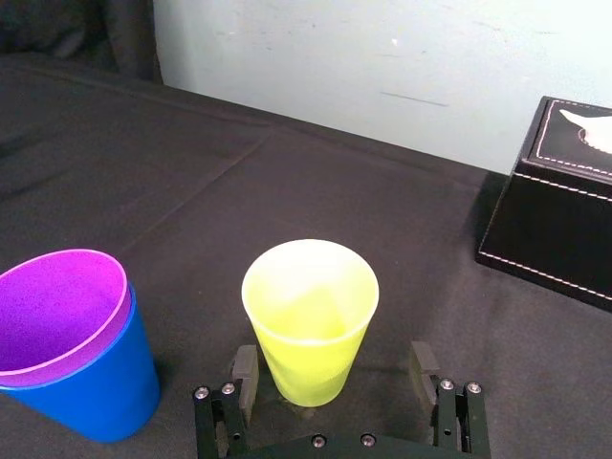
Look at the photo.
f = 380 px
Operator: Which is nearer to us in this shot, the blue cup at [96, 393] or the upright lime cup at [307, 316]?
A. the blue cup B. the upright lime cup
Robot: A.
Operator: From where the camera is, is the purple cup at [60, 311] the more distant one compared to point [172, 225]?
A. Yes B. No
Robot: B.
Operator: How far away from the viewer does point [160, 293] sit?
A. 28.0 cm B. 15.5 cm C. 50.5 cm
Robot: A.
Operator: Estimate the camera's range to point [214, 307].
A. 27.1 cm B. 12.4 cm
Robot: A.
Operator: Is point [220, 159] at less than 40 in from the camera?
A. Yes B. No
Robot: A.
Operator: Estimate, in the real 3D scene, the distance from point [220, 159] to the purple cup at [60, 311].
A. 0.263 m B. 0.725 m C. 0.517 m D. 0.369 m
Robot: A.
